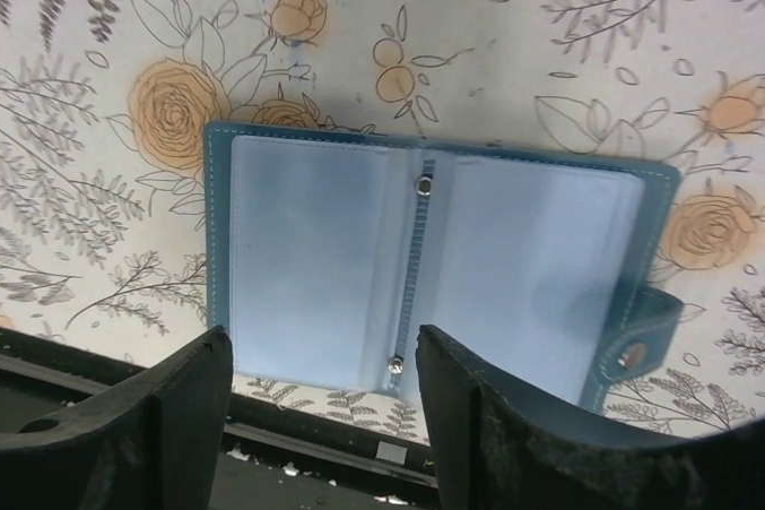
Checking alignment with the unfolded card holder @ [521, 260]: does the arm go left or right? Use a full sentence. Horizontally, the unfolded card holder @ [521, 260] is offset from the gripper to the right.
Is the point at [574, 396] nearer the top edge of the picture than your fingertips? No.
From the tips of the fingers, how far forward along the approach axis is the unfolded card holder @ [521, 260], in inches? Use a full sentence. Looking down the gripper's axis, the fingertips are behind the unfolded card holder @ [521, 260] by 1.0 in.
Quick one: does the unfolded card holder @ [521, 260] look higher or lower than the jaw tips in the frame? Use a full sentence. In the frame, the unfolded card holder @ [521, 260] appears higher than the jaw tips.
